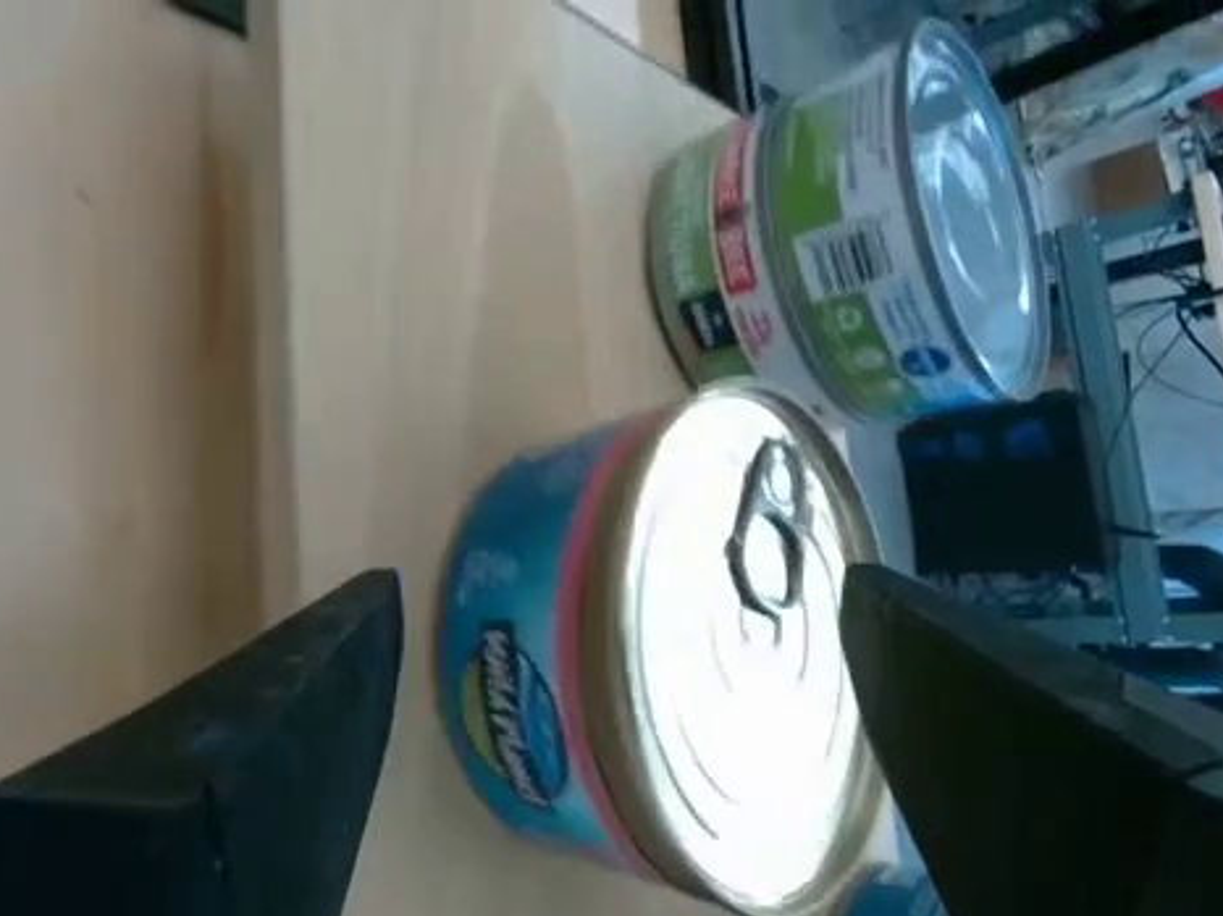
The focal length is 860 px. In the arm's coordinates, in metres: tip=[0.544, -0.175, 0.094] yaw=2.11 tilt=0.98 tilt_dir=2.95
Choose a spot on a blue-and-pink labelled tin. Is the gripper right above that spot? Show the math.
Blue-and-pink labelled tin: pixel (662, 644)
Where the gripper would land: (265, 661)
Error right in the image ~ 0.015 m
Error up in the image ~ -0.002 m
Image right, in the arm's axes = (cos(yaw), sin(yaw)) = (cos(2.11), sin(2.11)) = (-0.513, 0.858)
Image up, in the arm's axes = (-sin(yaw), cos(yaw)) = (-0.858, -0.513)
Move = error right * image right + error up * image up = 0.015 * (-0.513, 0.858) + (-0.002) * (-0.858, -0.513) = (-0.006, 0.014) m
New position = tip + move = (0.544, -0.175) + (-0.006, 0.014) = (0.538, -0.161) m
Distance to move = sqrt((-0.006)**2 + 0.014**2) = 0.015 m
Lined up (within 0.02 m)? 0.015 < 0.02, so yes
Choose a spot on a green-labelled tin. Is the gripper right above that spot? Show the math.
Green-labelled tin: pixel (843, 224)
Where the gripper would land: (265, 661)
Error right in the image ~ 0.062 m
Error up in the image ~ 0.083 m
Image right, in the arm's axes = (cos(yaw), sin(yaw)) = (cos(2.11), sin(2.11)) = (-0.513, 0.858)
Image up, in the arm's axes = (-sin(yaw), cos(yaw)) = (-0.858, -0.513)
Move = error right * image right + error up * image up = 0.062 * (-0.513, 0.858) + 0.083 * (-0.858, -0.513) = (-0.103, 0.011) m
New position = tip + move = (0.544, -0.175) + (-0.103, 0.011) = (0.441, -0.164) m
Distance to move = sqrt((-0.103)**2 + 0.011**2) = 0.104 m
Lined up (within 0.02 m)? 0.104 >= 0.02, so no
